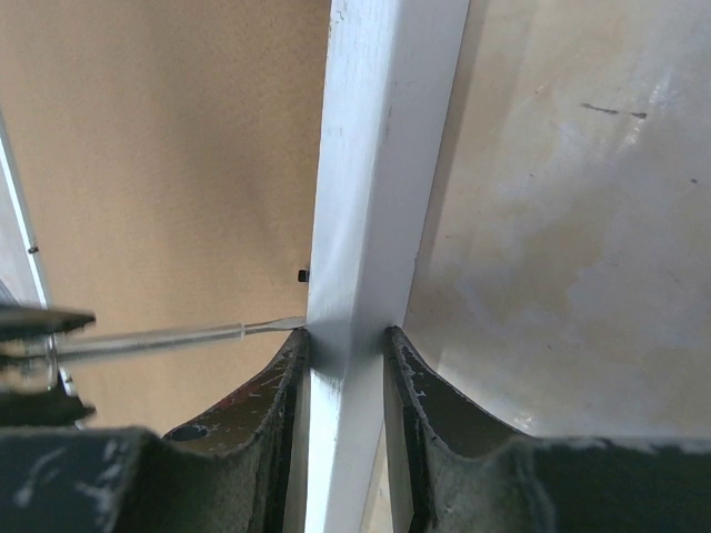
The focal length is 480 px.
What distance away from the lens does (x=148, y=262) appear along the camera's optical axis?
0.283 metres

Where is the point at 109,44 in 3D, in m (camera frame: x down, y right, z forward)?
(-0.105, -0.117, 0.229)

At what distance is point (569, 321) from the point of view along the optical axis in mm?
113

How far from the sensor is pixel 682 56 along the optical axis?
0.082 m

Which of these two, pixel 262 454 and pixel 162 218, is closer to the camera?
pixel 262 454

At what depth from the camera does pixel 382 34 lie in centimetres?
9.7

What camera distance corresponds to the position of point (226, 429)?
7.4cm

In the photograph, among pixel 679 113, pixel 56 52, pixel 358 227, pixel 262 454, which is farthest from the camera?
pixel 56 52

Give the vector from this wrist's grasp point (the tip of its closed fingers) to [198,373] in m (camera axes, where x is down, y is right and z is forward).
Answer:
(0.038, -0.086, 0.118)

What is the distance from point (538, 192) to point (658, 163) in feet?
0.080

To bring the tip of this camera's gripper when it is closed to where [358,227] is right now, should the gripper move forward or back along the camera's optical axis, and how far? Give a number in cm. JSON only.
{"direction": "back", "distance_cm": 3.1}

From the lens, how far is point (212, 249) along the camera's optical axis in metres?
0.223

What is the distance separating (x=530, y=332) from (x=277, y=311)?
0.368 feet

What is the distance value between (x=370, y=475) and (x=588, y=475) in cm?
16.5

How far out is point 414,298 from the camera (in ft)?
0.475

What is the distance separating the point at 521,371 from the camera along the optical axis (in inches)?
4.97

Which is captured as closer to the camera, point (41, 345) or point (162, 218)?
point (41, 345)

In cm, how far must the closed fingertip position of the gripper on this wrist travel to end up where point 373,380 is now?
1.6

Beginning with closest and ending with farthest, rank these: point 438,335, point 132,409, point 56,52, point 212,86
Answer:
point 438,335
point 212,86
point 56,52
point 132,409

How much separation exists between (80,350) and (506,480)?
101 millimetres

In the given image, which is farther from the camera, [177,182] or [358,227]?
[177,182]

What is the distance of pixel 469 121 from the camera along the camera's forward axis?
0.114 m

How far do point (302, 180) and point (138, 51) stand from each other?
113 millimetres

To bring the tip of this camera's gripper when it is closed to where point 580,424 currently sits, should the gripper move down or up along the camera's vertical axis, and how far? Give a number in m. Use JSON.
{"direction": "down", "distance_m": 0.018}

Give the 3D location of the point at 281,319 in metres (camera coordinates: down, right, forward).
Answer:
(0.022, -0.030, 0.197)

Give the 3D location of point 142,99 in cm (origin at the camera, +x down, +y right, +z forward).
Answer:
(-7.8, -9.9, 22.4)

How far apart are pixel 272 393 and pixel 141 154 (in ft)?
0.638
